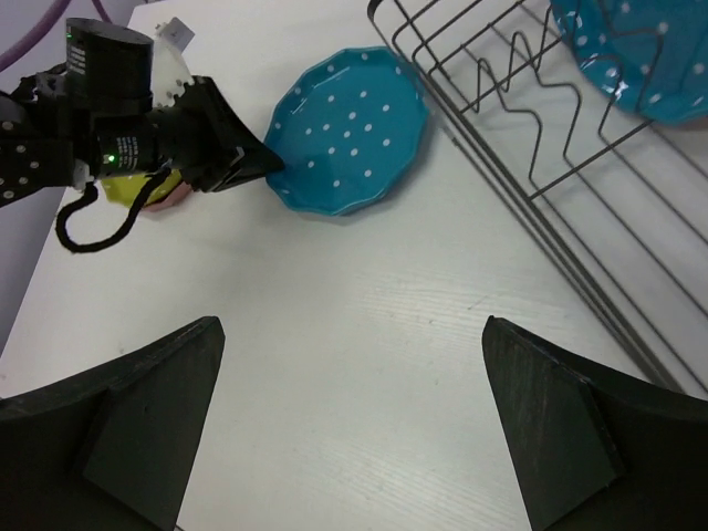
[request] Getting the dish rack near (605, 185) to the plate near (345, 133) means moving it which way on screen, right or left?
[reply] Left.
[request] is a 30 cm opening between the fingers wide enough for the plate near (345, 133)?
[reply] Yes.
